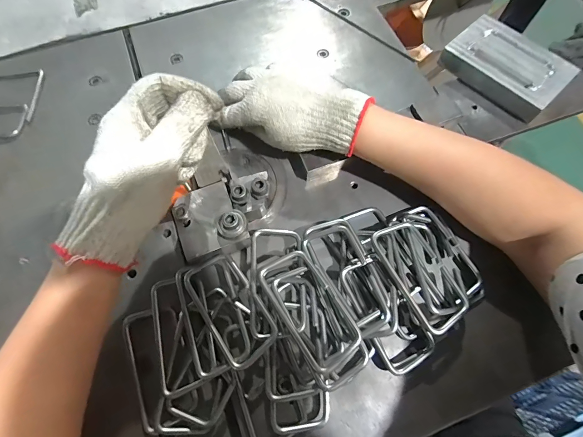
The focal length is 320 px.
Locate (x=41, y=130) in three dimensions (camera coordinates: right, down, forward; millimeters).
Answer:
(-308, -108, 398)

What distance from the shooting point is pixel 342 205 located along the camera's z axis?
35.9 centimetres

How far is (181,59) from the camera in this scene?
44.4cm

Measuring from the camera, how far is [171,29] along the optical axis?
452 millimetres

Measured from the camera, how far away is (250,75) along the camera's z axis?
36.3 centimetres

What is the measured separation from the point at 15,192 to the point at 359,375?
0.42m

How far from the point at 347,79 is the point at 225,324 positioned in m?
0.34

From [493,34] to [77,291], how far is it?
0.55 meters

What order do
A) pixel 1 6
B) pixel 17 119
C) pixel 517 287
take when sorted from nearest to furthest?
1. pixel 517 287
2. pixel 17 119
3. pixel 1 6

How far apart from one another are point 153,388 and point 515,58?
1.851ft

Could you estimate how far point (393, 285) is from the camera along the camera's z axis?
296 millimetres

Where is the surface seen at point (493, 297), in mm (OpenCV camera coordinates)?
(205, 80, 317)

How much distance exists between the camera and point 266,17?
0.46m

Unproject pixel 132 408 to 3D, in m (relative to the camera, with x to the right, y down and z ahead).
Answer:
(-0.149, 0.179, 0.300)

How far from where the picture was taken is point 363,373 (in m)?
0.29

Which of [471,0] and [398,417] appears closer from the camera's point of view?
[398,417]

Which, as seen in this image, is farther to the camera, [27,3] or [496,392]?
[27,3]

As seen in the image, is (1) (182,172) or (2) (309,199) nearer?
(1) (182,172)

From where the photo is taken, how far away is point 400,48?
1.444ft

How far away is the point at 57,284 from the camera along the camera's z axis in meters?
0.23

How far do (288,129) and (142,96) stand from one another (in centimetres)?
14.2

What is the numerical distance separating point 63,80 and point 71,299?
347mm

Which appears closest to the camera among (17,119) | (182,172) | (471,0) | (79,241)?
(79,241)
